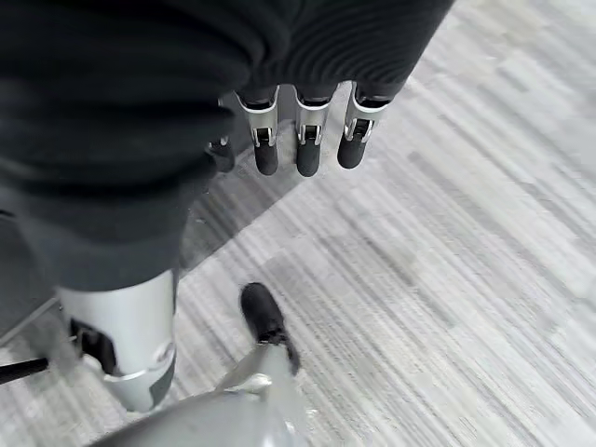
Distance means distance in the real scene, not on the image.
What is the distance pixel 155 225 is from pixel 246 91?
0.282ft

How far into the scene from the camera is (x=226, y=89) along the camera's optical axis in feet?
0.21

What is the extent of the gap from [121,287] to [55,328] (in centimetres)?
68.7

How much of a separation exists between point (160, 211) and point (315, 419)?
58.1cm

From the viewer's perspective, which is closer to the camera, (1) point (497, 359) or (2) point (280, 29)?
(2) point (280, 29)

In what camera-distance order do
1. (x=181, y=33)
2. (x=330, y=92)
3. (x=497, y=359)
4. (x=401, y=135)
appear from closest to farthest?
(x=181, y=33), (x=330, y=92), (x=497, y=359), (x=401, y=135)

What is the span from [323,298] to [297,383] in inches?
6.41

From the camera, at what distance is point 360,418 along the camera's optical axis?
1.734ft

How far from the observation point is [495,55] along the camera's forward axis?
2.287 ft

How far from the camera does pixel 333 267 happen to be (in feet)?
1.95

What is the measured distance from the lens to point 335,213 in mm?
620

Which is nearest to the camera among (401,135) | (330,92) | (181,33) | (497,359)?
(181,33)

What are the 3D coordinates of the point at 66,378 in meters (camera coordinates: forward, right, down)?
(0.560, -0.416, 0.269)

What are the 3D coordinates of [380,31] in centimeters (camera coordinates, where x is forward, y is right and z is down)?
(7.3, 2.4, -5.1)

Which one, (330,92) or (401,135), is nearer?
(330,92)

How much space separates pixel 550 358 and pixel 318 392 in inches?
17.02

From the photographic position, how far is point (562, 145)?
2.091ft

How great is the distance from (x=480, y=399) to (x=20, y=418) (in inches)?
33.54

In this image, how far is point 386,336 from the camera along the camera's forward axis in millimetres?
558

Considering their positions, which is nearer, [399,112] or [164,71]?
[164,71]

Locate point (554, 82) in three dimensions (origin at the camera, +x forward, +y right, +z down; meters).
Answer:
(0.675, 0.626, -0.360)

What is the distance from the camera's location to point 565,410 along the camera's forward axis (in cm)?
51.7

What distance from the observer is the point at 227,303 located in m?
0.58
